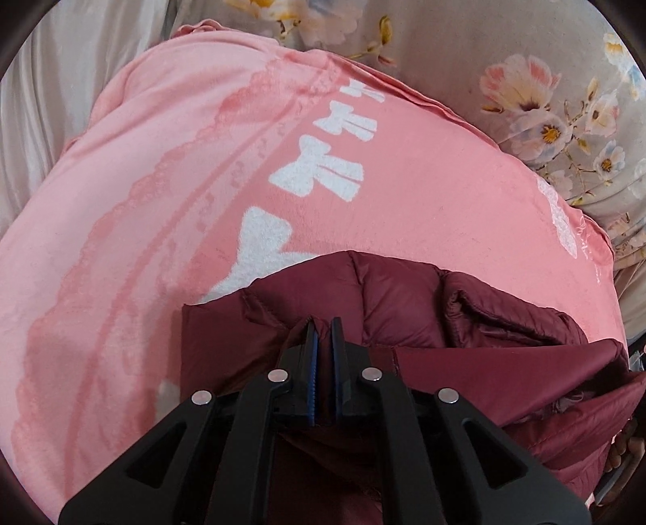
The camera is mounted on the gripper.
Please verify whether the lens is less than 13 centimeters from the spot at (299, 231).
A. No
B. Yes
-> A.
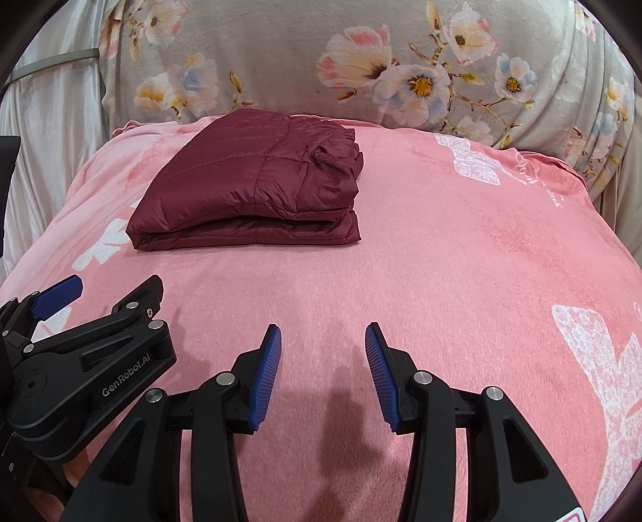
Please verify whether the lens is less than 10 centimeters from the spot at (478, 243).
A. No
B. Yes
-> A.
